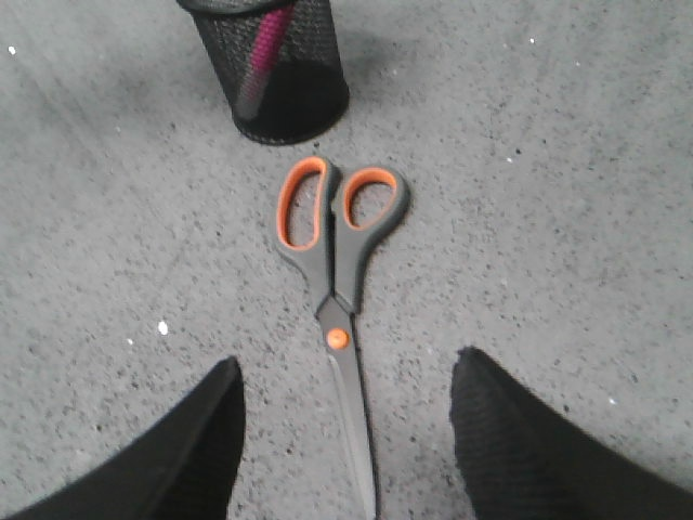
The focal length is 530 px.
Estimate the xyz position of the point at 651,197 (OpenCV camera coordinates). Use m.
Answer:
(0.168, -0.027, 0.294)

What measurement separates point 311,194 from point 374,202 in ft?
0.133

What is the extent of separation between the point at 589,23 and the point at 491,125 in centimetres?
12.3

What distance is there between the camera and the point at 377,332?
27.3 cm

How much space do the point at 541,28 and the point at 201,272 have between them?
29.6 cm

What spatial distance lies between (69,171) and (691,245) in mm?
382

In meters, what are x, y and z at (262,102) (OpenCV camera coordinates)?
(-0.052, -0.093, 0.342)

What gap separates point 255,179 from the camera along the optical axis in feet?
1.136

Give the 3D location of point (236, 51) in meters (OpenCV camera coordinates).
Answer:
(-0.061, -0.112, 0.308)

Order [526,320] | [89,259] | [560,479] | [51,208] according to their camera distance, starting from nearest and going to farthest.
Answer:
[560,479], [526,320], [89,259], [51,208]

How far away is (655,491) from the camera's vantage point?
6.9 centimetres

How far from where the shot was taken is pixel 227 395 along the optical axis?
0.101m

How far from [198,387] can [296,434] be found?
0.527 ft

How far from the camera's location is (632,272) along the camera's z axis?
0.889ft

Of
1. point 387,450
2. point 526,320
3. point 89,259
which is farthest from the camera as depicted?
point 89,259

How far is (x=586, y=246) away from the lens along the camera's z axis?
28.3 centimetres

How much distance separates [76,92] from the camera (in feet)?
1.380

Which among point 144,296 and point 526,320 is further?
point 144,296

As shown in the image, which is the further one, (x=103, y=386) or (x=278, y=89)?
(x=278, y=89)

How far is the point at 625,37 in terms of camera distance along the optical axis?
1.219 ft

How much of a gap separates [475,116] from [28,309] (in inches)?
11.70

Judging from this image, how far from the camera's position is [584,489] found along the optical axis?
0.070 meters

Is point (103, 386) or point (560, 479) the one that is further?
point (103, 386)
